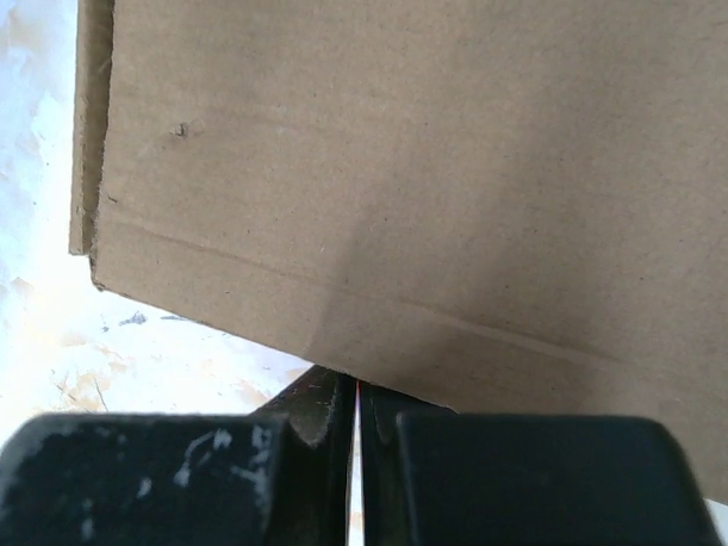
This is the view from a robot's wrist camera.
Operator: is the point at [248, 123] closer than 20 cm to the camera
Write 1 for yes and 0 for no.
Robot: 1
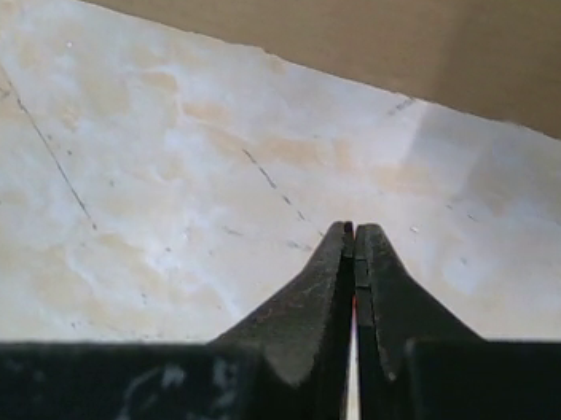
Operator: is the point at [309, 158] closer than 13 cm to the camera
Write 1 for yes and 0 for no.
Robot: 0
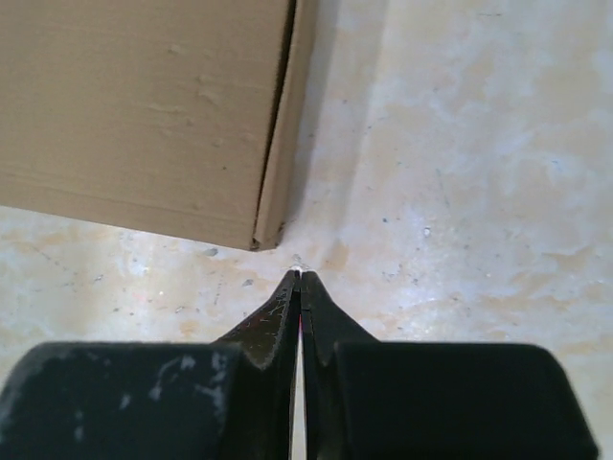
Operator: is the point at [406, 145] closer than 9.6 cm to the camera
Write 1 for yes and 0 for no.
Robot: 0
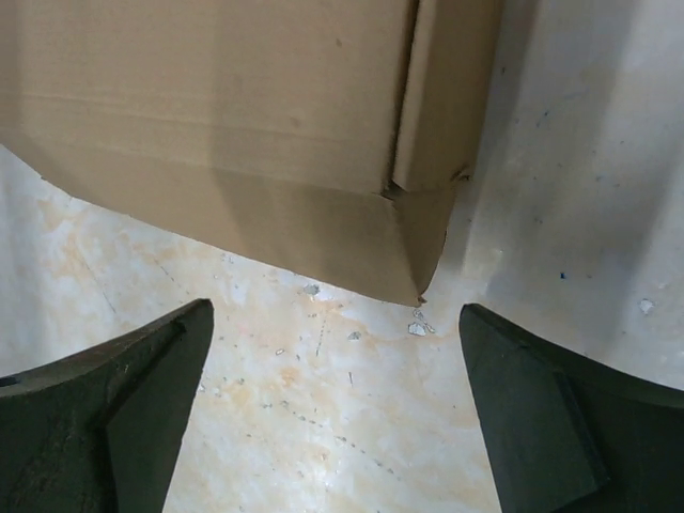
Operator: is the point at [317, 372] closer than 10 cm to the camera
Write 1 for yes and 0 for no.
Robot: 0
